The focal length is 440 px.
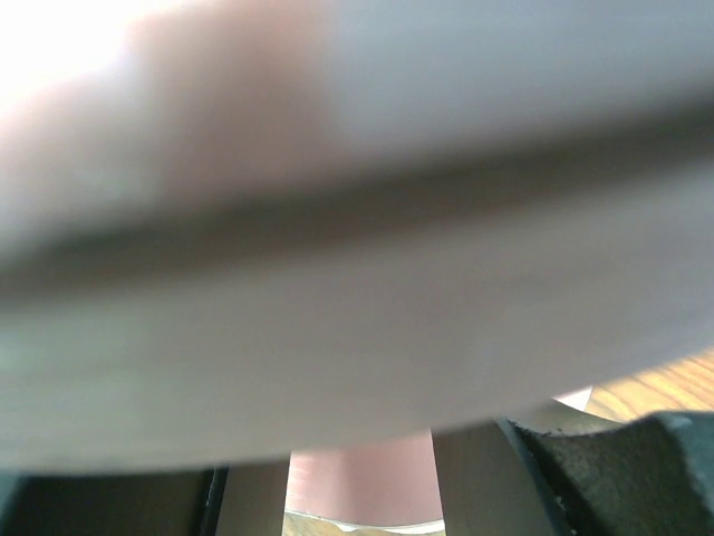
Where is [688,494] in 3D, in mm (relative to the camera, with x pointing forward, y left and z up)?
(30, -23, -15)

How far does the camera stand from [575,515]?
1.58 inches

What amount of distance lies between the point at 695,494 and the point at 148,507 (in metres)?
0.048

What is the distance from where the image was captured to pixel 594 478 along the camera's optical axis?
0.120 ft

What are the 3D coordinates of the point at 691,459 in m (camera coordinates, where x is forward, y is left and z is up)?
(0.032, -0.024, -0.014)

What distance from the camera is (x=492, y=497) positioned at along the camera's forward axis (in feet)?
0.201

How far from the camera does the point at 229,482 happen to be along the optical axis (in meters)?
0.060

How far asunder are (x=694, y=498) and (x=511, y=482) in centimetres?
2.7

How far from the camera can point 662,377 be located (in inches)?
13.59

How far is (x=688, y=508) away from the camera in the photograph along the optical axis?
3.0 centimetres

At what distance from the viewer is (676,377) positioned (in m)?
0.344

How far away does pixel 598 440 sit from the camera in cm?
3.6

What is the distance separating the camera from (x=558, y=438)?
0.139 ft

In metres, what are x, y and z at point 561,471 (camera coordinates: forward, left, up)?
(0.042, -0.019, -0.019)
